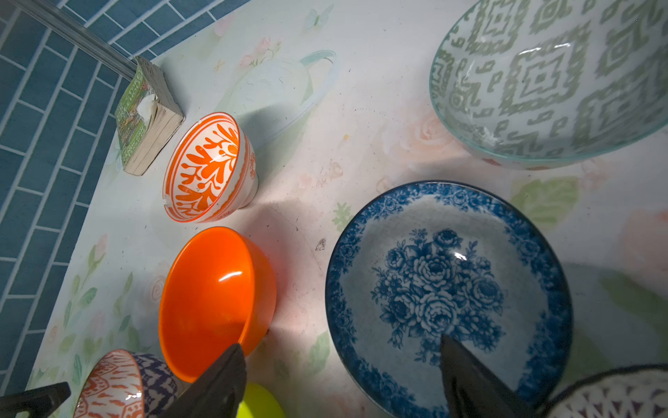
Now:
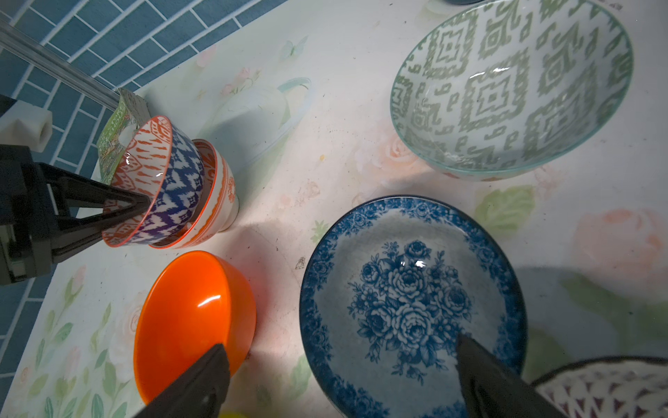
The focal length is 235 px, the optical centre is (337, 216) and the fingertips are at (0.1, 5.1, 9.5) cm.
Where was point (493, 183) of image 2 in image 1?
[534, 173]
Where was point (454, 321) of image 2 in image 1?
[483, 313]
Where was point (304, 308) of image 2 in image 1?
[330, 290]
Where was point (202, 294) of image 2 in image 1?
[224, 270]
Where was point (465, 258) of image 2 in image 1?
[502, 250]
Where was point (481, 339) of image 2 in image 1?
[513, 333]
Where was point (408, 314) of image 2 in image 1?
[433, 303]
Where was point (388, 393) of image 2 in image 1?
[412, 379]
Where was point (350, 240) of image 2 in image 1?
[378, 225]
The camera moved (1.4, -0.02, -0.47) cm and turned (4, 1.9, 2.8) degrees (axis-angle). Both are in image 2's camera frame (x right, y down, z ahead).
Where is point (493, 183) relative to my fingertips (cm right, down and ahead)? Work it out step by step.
Same point in image 1: (534, 173)
Lens distortion: small
Without the rotation = (534, 173) rotated by (-4, -1.9, -2.8) degrees = (517, 182)
Parallax in x = 517 - 493 = 24 px
Pixels from centre = 517 - 337 = 180 px
Depth = (focal length * move right - pixels from centre * move ahead) / parallax = (235 * 1.4 - 180 * (-0.47)) / 24 = (329 - (-84.6)) / 24 = 413.6 / 24 = 17.2 cm
Right of the camera: about 11.4 cm
Down from the camera: about -2.2 cm
Offset = (right, down, depth) - fingertips = (11.4, -2.2, 17.2) - (0.1, 5.1, 9.5) = (11.3, -7.3, 7.7) cm
Between the fingers? no
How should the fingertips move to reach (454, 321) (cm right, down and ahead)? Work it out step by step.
Same point in image 1: (483, 313)
Lens distortion: small
Without the rotation = (483, 313) rotated by (-4, -1.9, -2.8) degrees = (482, 323)
Parallax in x = 482 - 454 = 28 px
Pixels from centre = 482 - 337 = 145 px
Depth = (focal length * move right - pixels from centre * move ahead) / parallax = (235 * 1.4 - 145 * (-0.47)) / 28 = (329 - (-68.15)) / 28 = 397.15 / 28 = 14.2 cm
Right of the camera: about 7.1 cm
Down from the camera: about 5.9 cm
Offset = (right, down, depth) - fingertips = (7.1, 5.9, 14.2) - (0.1, 5.1, 9.5) = (7.0, 0.8, 4.7) cm
Between the fingers? no
